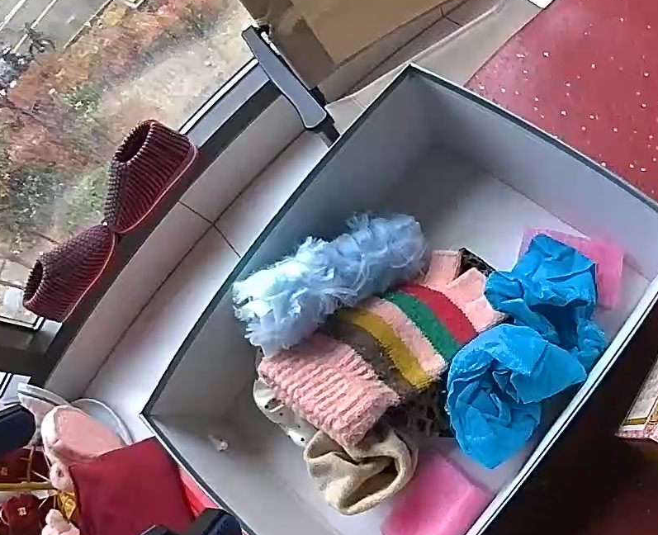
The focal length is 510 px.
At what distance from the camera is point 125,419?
1111mm

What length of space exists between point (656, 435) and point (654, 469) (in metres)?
0.152

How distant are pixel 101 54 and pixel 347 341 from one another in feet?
10.290

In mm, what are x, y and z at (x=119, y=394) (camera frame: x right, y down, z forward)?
(-518, 274, 1136)

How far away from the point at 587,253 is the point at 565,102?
141 mm

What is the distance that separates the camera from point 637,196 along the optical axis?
0.769 ft

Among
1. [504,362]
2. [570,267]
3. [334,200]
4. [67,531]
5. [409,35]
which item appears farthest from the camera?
[409,35]

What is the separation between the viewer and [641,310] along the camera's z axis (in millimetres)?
220

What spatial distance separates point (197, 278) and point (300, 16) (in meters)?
0.615

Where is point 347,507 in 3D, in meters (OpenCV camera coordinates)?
(0.007, 0.134, 0.267)

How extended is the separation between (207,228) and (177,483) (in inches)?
24.72

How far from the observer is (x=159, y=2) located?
8.710 ft

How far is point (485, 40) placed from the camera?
767 mm

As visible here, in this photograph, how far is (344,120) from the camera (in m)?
0.798

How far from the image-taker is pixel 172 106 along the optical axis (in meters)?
2.244

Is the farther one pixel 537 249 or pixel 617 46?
pixel 617 46

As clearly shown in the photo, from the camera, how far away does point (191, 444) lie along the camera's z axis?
1.008 feet

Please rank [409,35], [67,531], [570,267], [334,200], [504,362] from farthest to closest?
[409,35] → [67,531] → [334,200] → [570,267] → [504,362]

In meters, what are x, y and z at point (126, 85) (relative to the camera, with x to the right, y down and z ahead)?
(-1.119, -0.999, 2.485)

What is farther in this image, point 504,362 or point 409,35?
point 409,35

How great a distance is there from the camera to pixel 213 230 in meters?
1.151

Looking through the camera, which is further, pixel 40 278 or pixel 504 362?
pixel 40 278

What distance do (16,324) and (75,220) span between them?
1.469m
